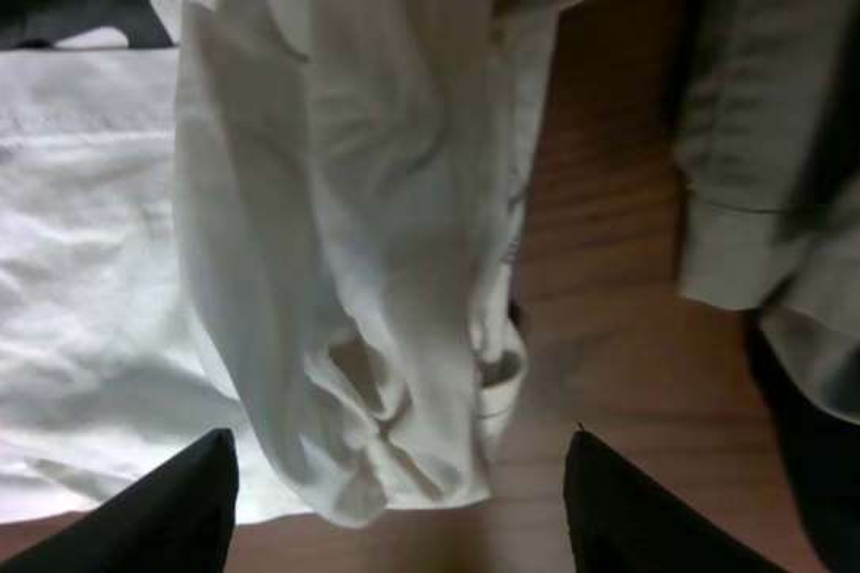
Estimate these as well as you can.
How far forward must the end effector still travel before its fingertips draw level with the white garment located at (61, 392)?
0.048 meters

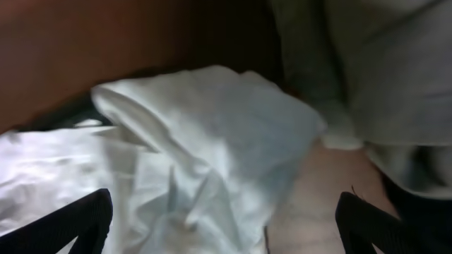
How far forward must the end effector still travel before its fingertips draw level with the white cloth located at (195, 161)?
0.052 meters

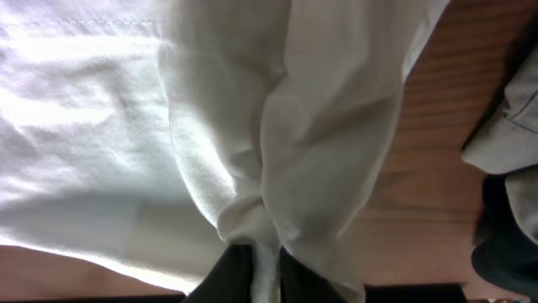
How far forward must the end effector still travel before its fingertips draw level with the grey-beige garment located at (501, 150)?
0.037 meters

